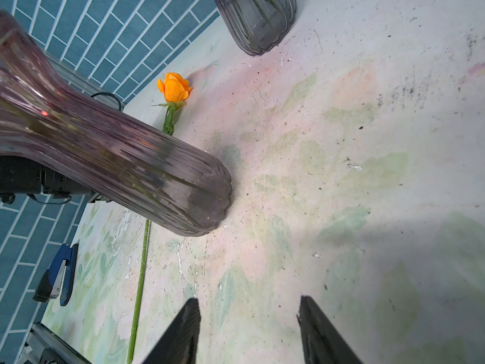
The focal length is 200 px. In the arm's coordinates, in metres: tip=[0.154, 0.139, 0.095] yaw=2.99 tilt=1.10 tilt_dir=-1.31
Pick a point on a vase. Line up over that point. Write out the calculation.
Vase: pixel (18, 112)
Where the gripper would land: (319, 306)
Offset right in the image ≈ -0.106 m
Offset up in the image ≈ 0.103 m
Image right, in the arm's axes = (cos(yaw), sin(yaw)) = (cos(2.99), sin(2.99)) = (-0.989, 0.151)
Image up, in the arm's axes = (-sin(yaw), cos(yaw)) = (-0.151, -0.989)
Move = offset right × image right + offset up × image up = -0.106 × (-0.989, 0.151) + 0.103 × (-0.151, -0.989) = (0.089, -0.118) m
Target = tip + move = (0.154, 0.139) + (0.089, -0.118) = (0.243, 0.021) m
Length of the move = √(0.089² + (-0.118)²) = 0.148 m
Lined up before the move (within 0.02 m)? 0.148 ≥ 0.02, so no
